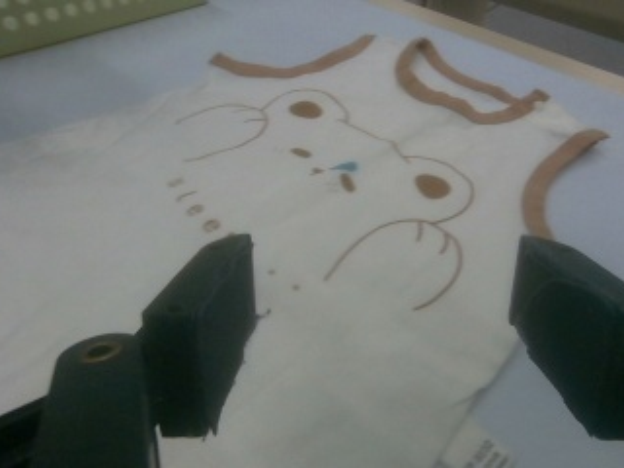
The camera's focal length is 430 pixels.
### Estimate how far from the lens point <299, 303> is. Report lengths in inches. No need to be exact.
~7 inches

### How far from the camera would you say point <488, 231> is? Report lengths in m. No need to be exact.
~0.22 meters

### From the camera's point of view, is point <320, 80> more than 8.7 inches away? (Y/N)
Y

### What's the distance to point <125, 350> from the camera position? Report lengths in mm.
~67 millimeters

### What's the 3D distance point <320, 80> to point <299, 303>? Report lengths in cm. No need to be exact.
~21 centimeters

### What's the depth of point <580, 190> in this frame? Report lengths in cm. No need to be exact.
~25 centimeters

